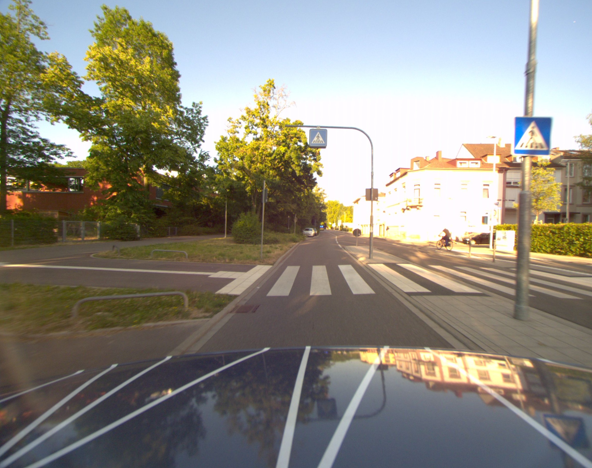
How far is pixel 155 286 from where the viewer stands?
21.4 feet

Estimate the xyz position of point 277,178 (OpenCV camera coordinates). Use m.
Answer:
(-1.61, -5.07, 21.29)

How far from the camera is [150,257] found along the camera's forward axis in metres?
11.0

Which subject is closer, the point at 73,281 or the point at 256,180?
the point at 73,281

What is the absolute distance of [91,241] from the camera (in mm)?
17607

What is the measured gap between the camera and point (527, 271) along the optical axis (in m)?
8.57

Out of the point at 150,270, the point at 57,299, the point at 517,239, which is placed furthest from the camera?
the point at 517,239

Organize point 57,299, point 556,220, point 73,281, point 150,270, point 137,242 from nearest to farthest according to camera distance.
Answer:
point 57,299, point 73,281, point 150,270, point 137,242, point 556,220

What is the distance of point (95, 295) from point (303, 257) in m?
8.50

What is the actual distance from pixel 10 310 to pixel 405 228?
34.9 m

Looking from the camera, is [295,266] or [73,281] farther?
[295,266]

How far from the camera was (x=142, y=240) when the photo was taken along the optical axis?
20.9 m

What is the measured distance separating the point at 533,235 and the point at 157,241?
27.6 metres

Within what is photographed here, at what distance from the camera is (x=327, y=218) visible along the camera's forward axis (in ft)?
258

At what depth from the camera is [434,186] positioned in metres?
29.2

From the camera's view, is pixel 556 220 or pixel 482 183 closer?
pixel 482 183

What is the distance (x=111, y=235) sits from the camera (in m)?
18.5

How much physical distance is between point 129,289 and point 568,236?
20.4 meters

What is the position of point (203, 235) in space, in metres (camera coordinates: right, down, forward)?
(-11.91, 0.19, 30.78)

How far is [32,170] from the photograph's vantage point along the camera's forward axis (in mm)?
21095

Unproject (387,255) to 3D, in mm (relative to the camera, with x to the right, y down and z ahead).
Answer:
(5197, 1181, 12793)

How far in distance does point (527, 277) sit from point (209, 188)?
19474 millimetres

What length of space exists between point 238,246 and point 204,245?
7.63 feet
